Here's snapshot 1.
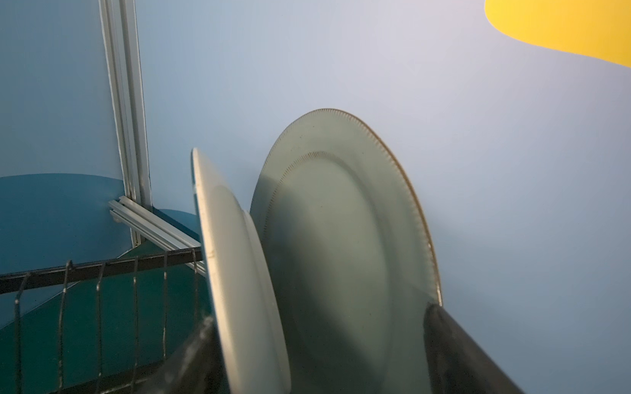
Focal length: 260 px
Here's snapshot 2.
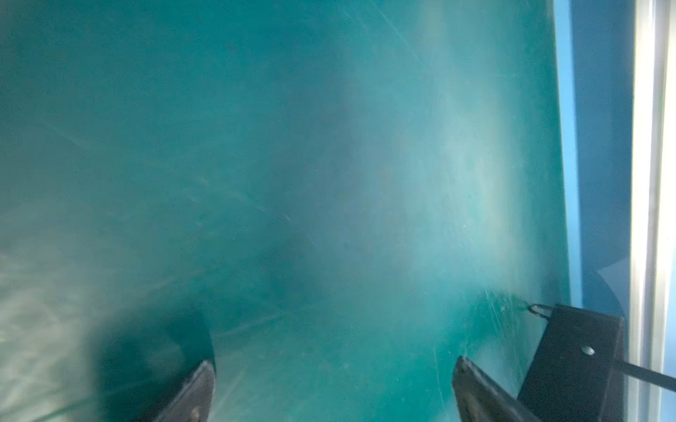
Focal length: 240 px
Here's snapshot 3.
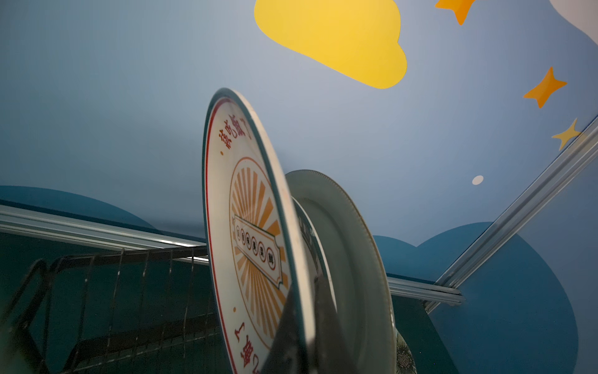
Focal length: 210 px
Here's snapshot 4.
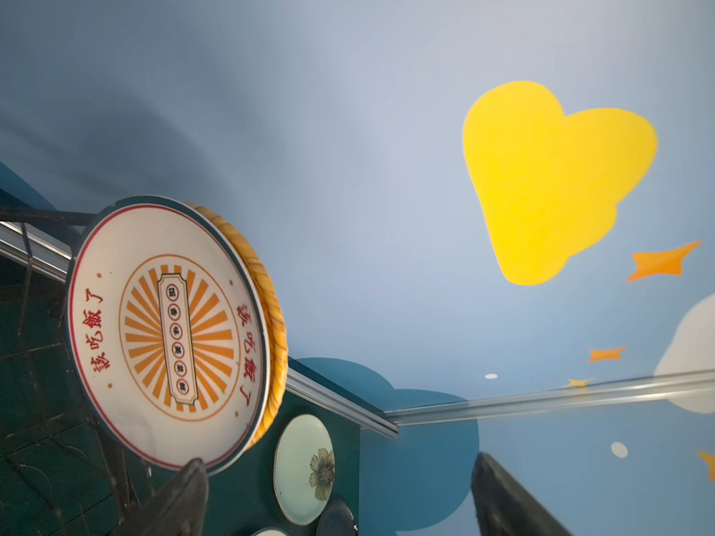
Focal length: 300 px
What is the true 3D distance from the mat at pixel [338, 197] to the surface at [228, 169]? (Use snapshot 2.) 0.055 metres.
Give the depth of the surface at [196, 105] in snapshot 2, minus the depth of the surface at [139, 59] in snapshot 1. -0.326 metres.
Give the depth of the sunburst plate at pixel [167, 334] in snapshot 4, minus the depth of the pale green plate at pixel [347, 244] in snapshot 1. 0.051 metres.
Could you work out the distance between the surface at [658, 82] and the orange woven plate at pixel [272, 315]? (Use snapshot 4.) 0.299 metres.
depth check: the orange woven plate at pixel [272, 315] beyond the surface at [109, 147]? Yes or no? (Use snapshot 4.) No.
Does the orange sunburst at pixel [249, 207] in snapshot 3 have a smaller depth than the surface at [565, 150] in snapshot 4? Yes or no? Yes.
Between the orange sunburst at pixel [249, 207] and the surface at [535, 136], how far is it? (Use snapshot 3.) 0.643 metres.
